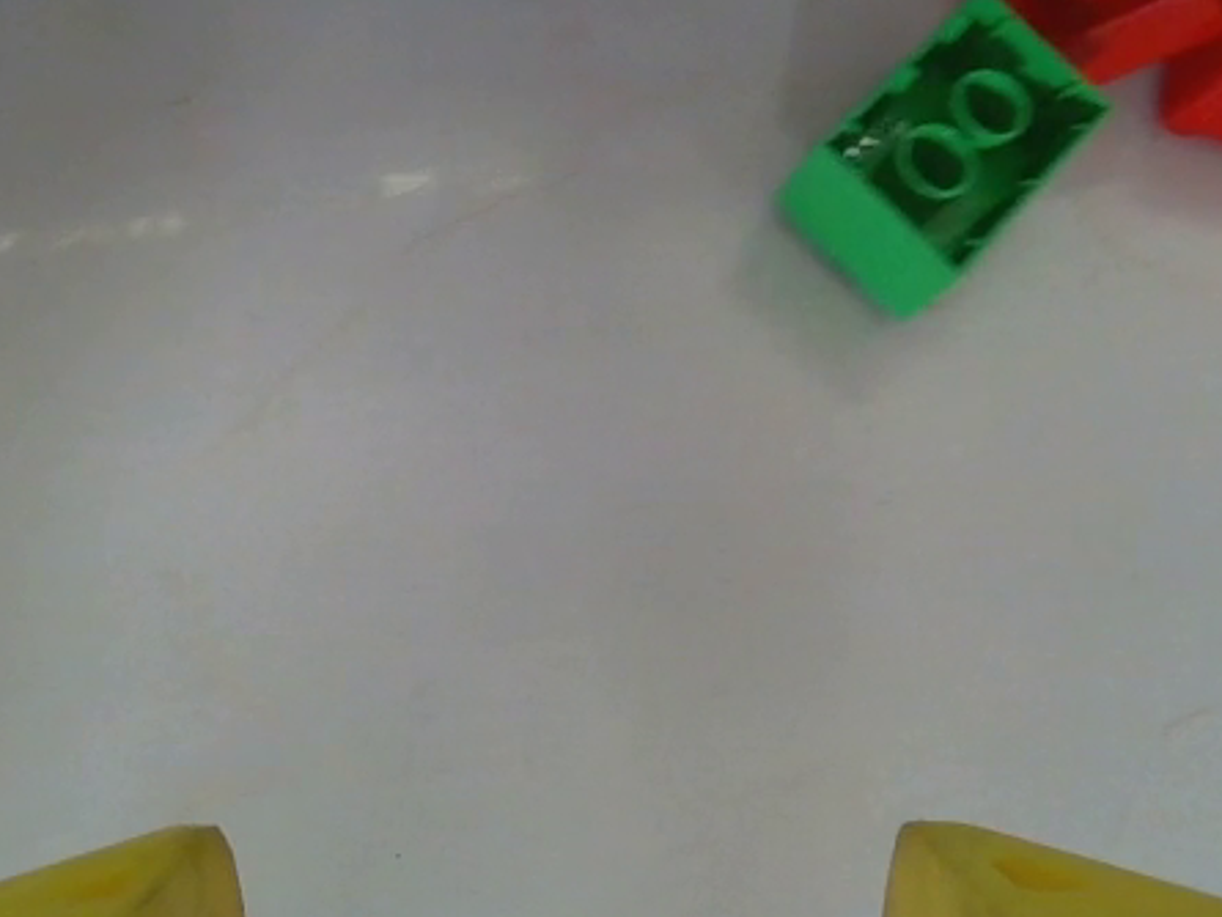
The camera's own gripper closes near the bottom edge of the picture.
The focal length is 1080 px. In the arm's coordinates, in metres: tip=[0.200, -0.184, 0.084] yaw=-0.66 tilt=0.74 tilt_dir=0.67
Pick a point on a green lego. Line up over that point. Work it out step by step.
Green lego: at (943, 146)
Where the gripper would land: (465, 836)
Gap right in the image ≈ 0.072 m
Gap up in the image ≈ 0.104 m
Image right, in the arm's axes = (cos(yaw), sin(yaw)) = (cos(-0.66), sin(-0.66)) = (0.790, -0.613)
Image up, in the arm's axes = (-sin(yaw), cos(yaw)) = (0.613, 0.790)
Move = gap right · image right + gap up · image up = 0.072 · (0.790, -0.613) + 0.104 · (0.613, 0.790) = (0.121, 0.038) m
Target = tip + move = (0.200, -0.184) + (0.121, 0.038) = (0.321, -0.146) m
Distance to move = √(0.121² + 0.038²) = 0.127 m
Lined up to begin with (within 0.02 m)? 0.127 ≥ 0.02, so no
